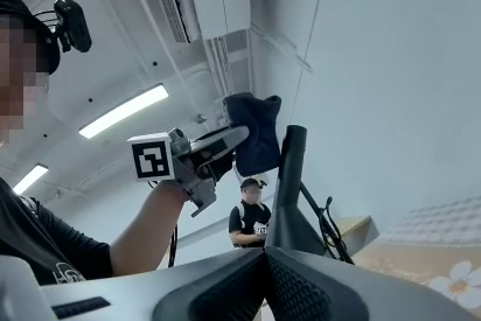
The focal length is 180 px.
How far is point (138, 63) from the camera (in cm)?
179.4
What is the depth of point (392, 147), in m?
0.939
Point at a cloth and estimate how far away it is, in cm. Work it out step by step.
Position in the image: (257, 155)
Edge pixels: (250, 93), (266, 171)
Size in the image = sqrt((266 - 250)**2 + (171 - 93)**2) = 80 px
Real size ~ 14.2 cm
Depth = focal length * real size / size in the image = 180 * 14.2 / 80 = 31.9 cm
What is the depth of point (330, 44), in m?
1.032
